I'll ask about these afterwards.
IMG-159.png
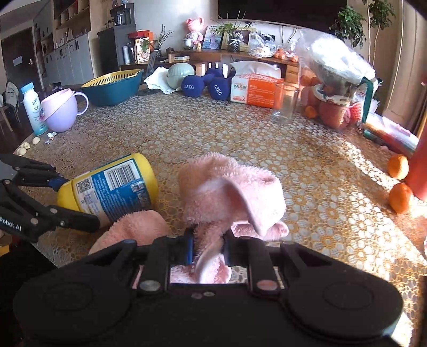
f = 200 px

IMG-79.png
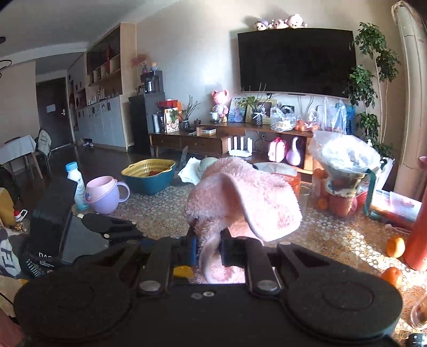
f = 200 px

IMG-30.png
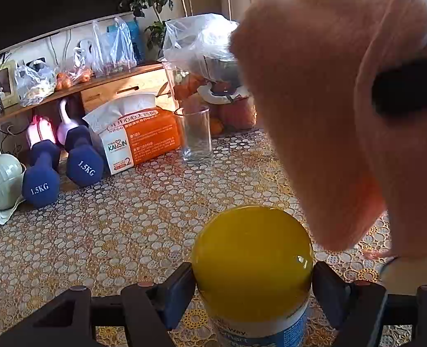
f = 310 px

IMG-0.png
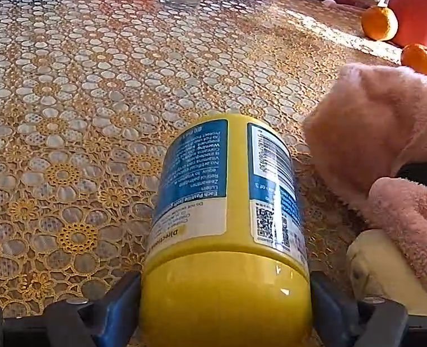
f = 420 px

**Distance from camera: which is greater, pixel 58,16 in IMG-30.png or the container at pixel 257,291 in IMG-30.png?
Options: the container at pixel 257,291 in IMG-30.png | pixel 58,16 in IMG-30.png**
pixel 58,16 in IMG-30.png

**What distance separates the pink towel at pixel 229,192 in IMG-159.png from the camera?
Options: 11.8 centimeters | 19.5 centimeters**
11.8 centimeters

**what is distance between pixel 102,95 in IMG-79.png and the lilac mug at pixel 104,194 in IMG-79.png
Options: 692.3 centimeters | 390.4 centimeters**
390.4 centimeters

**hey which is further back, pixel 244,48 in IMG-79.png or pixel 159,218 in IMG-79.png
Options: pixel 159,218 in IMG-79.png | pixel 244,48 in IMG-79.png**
pixel 244,48 in IMG-79.png

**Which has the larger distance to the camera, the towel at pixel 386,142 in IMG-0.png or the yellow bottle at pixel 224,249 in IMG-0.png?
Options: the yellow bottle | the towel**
the towel

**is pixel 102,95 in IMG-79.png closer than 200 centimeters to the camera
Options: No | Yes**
No

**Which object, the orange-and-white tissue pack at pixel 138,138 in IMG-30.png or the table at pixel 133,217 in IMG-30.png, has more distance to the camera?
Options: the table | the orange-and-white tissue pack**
the orange-and-white tissue pack

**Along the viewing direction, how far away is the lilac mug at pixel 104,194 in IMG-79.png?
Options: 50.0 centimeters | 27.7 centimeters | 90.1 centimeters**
50.0 centimeters

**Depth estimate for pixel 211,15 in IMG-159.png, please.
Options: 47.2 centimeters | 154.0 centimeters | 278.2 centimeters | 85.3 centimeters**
154.0 centimeters

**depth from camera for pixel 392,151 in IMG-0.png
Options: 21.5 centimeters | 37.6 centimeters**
21.5 centimeters

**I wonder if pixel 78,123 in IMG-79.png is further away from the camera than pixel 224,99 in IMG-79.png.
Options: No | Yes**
Yes

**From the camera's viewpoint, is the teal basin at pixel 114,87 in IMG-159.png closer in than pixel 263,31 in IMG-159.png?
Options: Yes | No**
Yes

